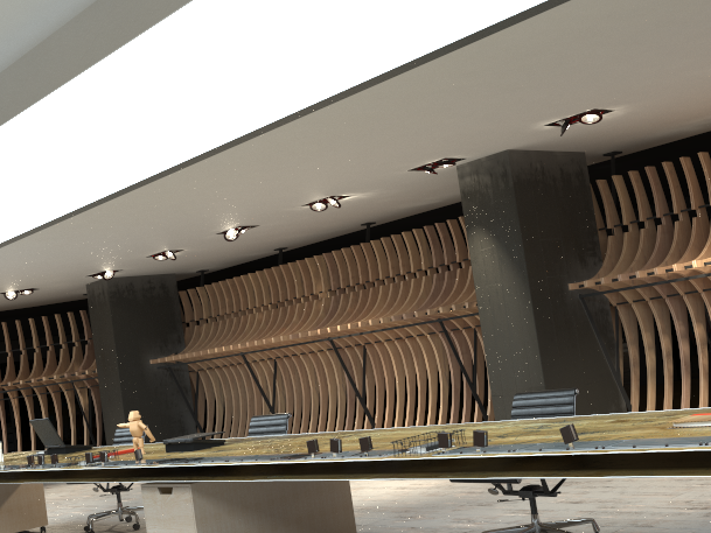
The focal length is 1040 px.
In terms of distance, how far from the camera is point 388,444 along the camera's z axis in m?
5.04

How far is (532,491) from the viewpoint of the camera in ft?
17.9

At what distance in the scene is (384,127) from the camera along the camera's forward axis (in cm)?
740

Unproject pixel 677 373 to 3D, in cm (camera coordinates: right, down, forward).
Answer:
(536, 179, 1701)

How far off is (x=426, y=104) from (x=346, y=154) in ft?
4.74

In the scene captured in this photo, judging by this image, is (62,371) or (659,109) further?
(62,371)

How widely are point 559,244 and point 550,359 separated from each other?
1.07 m

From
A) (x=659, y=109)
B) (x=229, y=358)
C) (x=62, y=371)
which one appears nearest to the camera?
(x=659, y=109)

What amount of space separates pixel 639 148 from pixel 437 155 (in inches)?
93.6

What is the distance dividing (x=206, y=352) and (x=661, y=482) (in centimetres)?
793

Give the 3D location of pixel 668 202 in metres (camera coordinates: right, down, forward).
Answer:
(5.05, -1.04, 16.54)

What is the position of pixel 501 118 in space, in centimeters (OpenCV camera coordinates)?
(108, -110, 764)

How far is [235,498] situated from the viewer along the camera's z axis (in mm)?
5965

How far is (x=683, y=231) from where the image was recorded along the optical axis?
9.22 meters

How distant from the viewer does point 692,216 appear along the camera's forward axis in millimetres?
16218

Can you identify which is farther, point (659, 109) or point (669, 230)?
point (669, 230)

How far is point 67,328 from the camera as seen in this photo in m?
21.6

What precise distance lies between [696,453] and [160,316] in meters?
12.0

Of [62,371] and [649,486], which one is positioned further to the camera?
[62,371]

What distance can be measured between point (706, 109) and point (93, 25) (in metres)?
5.76

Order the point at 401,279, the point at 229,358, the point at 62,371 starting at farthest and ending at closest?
1. the point at 62,371
2. the point at 229,358
3. the point at 401,279

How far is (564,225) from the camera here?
933cm

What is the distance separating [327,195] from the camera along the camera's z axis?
33.2 feet
